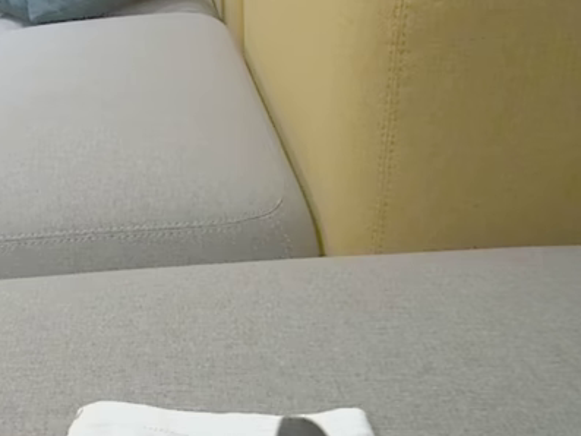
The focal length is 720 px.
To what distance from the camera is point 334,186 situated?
2.329 ft

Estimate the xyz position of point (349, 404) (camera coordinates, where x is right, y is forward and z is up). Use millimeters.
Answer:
(28, 342, -86)

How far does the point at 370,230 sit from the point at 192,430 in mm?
375

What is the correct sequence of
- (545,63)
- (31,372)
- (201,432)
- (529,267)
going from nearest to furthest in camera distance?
(201,432), (31,372), (529,267), (545,63)

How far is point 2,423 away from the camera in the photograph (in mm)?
313

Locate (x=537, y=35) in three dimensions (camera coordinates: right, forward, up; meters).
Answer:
(0.164, 0.587, 0.120)

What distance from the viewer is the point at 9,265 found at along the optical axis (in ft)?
2.115

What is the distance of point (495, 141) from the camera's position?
613mm

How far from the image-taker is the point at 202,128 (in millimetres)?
864

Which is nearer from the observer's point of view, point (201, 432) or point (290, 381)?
point (201, 432)

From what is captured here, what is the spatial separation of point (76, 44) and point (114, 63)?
0.196 metres

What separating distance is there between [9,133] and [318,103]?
0.347 m

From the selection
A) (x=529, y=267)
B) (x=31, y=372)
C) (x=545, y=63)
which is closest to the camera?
(x=31, y=372)

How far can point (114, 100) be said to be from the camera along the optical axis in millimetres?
960

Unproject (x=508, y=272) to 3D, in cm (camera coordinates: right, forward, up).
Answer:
(13.3, 49.6, -3.7)

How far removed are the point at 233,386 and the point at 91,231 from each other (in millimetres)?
353

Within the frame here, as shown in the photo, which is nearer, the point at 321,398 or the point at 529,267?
the point at 321,398

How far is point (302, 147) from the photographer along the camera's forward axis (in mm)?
826

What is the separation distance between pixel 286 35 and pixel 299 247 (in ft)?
1.130

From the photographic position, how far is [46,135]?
2.653 ft

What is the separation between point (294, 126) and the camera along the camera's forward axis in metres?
0.887

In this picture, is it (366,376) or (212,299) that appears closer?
(366,376)

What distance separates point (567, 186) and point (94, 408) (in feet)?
1.463
